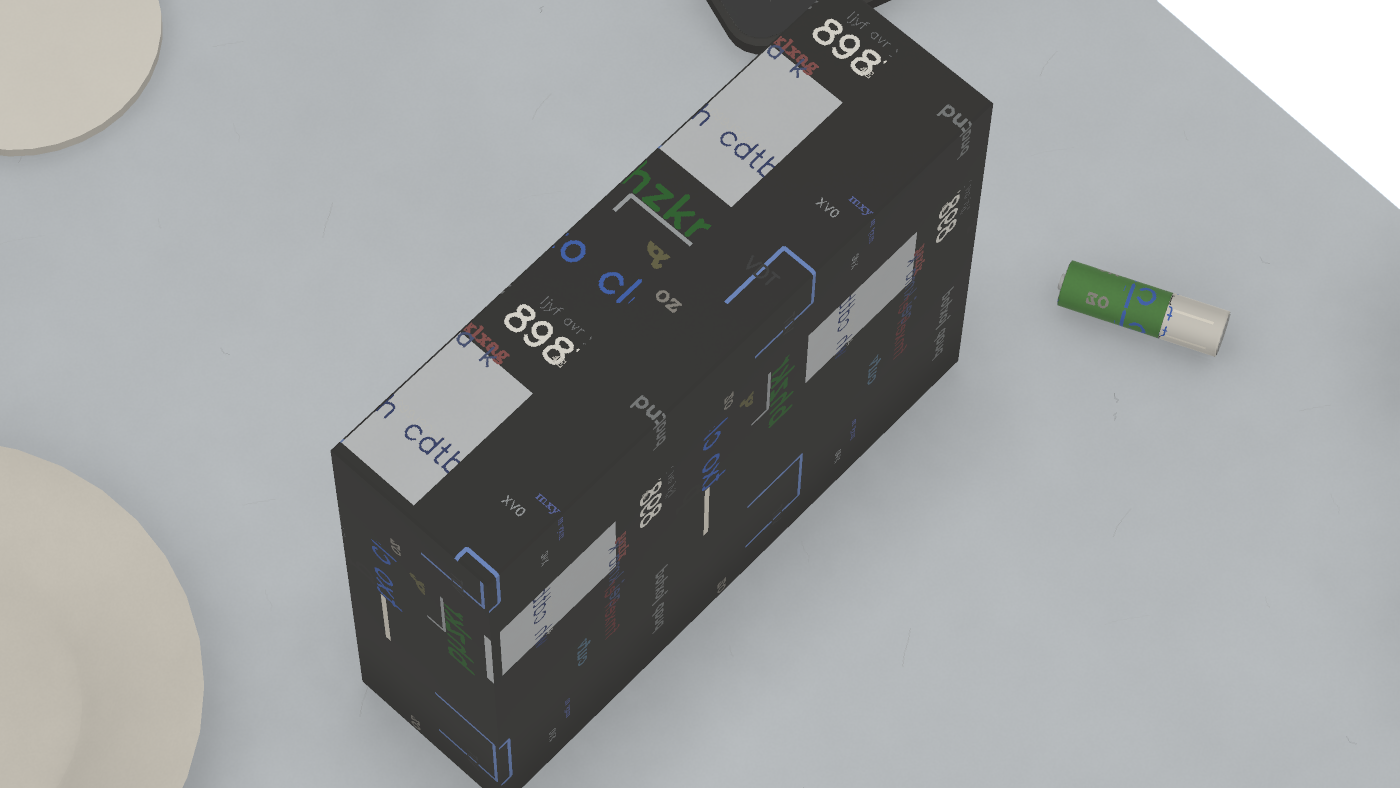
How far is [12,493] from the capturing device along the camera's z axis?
1329 mm

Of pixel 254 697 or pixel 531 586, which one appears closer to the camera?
pixel 531 586

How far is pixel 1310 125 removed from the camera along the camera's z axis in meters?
1.404

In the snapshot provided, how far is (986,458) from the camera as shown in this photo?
135.2 centimetres

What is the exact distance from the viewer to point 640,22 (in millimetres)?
1418

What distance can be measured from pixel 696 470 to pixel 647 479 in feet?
0.101

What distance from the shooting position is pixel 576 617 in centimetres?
123.9

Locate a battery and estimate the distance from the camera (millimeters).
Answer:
(1143,308), 1360 millimeters

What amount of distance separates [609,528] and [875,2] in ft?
0.887

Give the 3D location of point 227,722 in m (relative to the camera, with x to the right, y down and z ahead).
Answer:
(-0.135, 0.094, 1.312)

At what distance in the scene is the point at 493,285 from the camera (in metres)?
1.376

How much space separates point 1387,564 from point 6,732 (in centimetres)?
40.3

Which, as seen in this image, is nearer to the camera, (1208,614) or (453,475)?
(453,475)

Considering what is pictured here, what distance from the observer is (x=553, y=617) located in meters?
1.223

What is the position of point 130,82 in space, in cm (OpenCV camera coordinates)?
(-17.4, -9.5, 140.1)

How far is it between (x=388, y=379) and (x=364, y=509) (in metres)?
0.170

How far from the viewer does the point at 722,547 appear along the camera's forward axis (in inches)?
51.27

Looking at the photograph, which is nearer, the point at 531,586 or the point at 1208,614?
the point at 531,586
